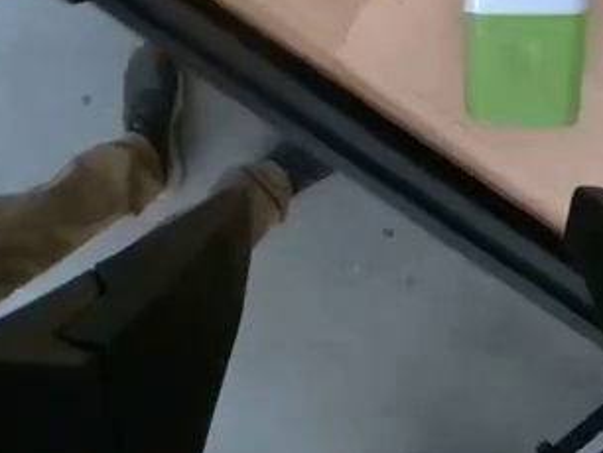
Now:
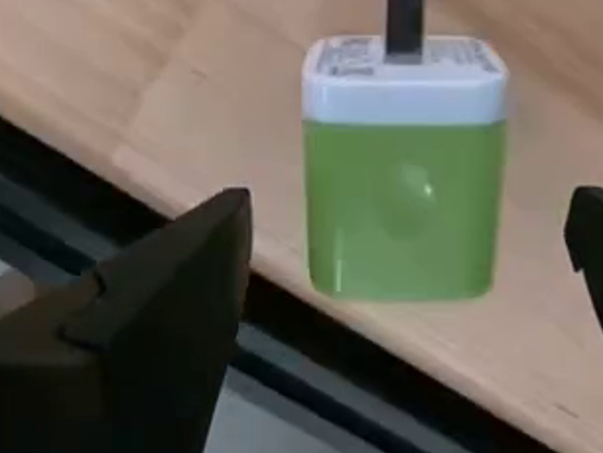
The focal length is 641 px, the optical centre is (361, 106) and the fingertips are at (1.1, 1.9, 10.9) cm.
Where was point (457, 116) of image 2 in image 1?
[558, 9]
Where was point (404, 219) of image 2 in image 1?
[522, 72]
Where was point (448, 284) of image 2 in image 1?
[550, 116]
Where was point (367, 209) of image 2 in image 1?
[498, 65]
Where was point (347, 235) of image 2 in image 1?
[486, 81]
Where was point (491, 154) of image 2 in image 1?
[578, 32]
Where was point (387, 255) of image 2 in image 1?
[510, 95]
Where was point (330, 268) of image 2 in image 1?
[475, 102]
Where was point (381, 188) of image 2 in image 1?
[508, 52]
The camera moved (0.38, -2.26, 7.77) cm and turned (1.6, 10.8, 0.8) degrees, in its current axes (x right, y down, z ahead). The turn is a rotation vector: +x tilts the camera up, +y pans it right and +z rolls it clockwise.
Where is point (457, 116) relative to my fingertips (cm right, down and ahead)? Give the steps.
In image 1: (558, 9)
Lens distortion: small
Without the rotation = (558, 9) rotated by (-1.6, -10.8, -0.8) degrees = (430, 29)
Parallax in y = 29 - 116 = -87 px
Pixels from centre = 29 - 106 = -77 px
Depth = (focal length * move down - pixels from centre * move ahead) / parallax = (641 * (-2.26) - (-77) * 7.77) / (-87) = (-1448.66 - (-598.29)) / (-87) = -850.37 / (-87) = 9.8 cm
Right of the camera = (x - centre x) * depth / focal length = (457 - 361) * 9.8 / 641 = 1.5 cm
Down from the camera = (y - centre y) * depth / focal length = (116 - 106) * 9.8 / 641 = 0.2 cm
From the fingertips = (right, down, depth) - fingertips = (1.5, 0.2, 9.8) - (1.1, 1.9, 10.9) = (0.4, -1.7, -1.1) cm
Between the fingers? no
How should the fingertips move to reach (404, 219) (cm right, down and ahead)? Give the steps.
In image 1: (522, 72)
Lens distortion: small
Without the rotation = (522, 72) rotated by (-1.6, -10.8, -0.8) degrees = (397, 89)
Parallax in y = 89 - 219 = -130 px
Pixels from centre = 89 - 106 = -17 px
Depth = (focal length * move down - pixels from centre * move ahead) / parallax = (641 * (-2.26) - (-17) * 7.77) / (-130) = (-1448.66 - (-132.09)) / (-130) = -1316.57 / (-130) = 10.1 cm
Right of the camera = (x - centre x) * depth / focal length = (404 - 361) * 10.1 / 641 = 0.7 cm
Down from the camera = (y - centre y) * depth / focal length = (219 - 106) * 10.1 / 641 = 1.8 cm
From the fingertips = (right, down, depth) - fingertips = (0.7, 1.8, 10.1) - (1.1, 1.9, 10.9) = (-0.4, -0.1, -0.8) cm
Between the fingers? yes
